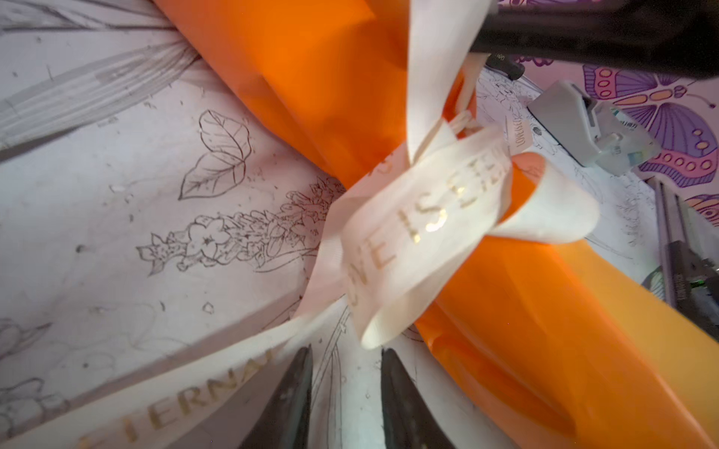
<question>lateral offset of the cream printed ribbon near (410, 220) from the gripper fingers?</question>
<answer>1.7 centimetres right.</answer>
